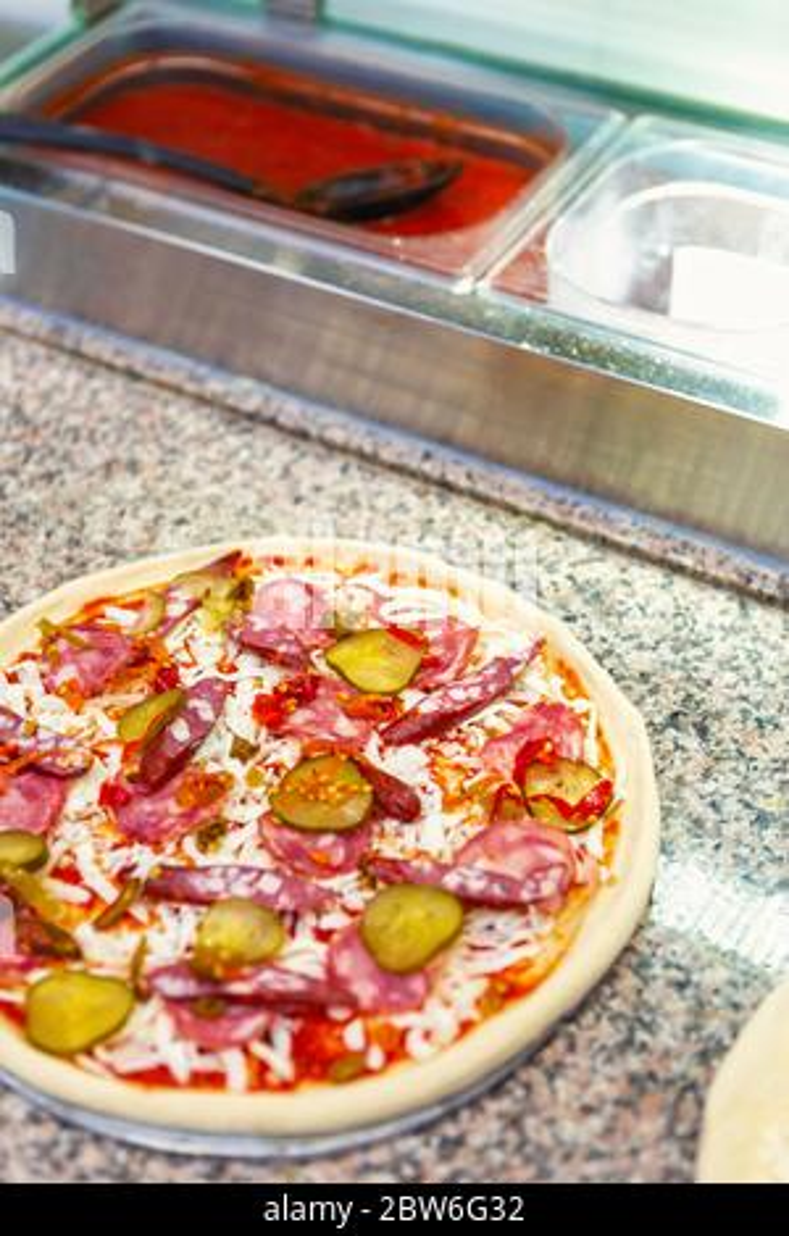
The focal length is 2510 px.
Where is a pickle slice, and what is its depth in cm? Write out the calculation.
Position in the image: (74, 1011)
Edges: (24, 1026), (132, 995)
Span in the image = √((132 − 24)² + (1026 − 995)²) = 112 px
Actual span ≈ 4.5 cm
Depth = focal length × actual span ÷ span in the image = 2510 × 4.5 ÷ 112 = 100.8 cm
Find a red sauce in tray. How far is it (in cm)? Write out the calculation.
Position in the image: (311, 135)
Edges: (53, 103), (532, 177)
Span in the image = √((532 − 53)² + (177 − 103)²) = 485 px
Actual span ≈ 28.9 cm
Depth = focal length × actual span ÷ span in the image = 2510 × 28.9 ÷ 485 = 149.6 cm
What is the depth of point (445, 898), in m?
1.046
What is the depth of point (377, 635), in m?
1.182
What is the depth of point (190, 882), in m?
1.061
